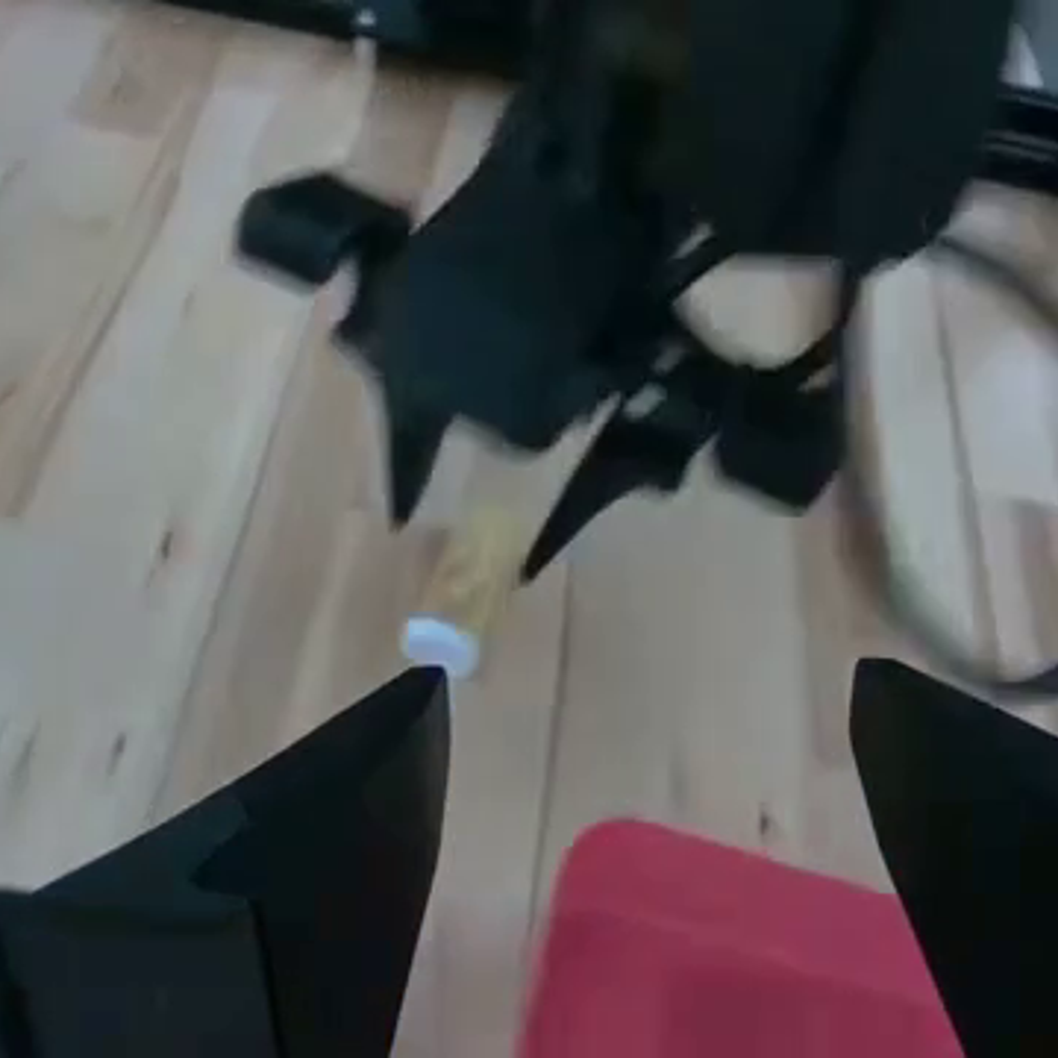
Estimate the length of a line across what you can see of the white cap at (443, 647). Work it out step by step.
Real size ≈ 2.7 cm
Edge pixels: (405, 632), (476, 660)
Apparent size = √((476 − 405)² + (660 − 632)²) = 76 px
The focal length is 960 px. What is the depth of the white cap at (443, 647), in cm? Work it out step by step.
Distance from the camera = focal length × real size ÷ apparent size = 960 × 2.7 ÷ 76 = 34.1 cm
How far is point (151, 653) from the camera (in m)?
0.321
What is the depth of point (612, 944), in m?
0.297
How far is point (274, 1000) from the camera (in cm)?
6.1
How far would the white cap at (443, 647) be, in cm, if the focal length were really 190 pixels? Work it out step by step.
Distance from the camera = focal length × real size ÷ apparent size = 190 × 2.7 ÷ 76 = 6.8 cm
